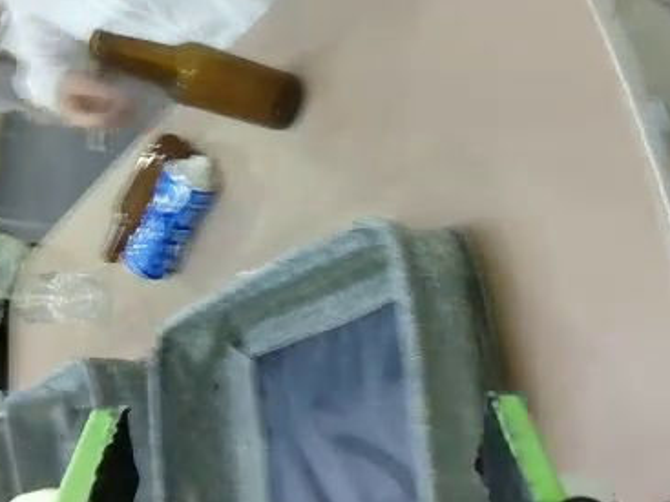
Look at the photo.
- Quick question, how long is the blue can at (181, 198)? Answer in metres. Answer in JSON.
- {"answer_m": 0.143}
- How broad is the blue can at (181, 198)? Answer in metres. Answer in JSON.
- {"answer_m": 0.053}
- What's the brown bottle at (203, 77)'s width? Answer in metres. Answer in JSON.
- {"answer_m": 0.051}
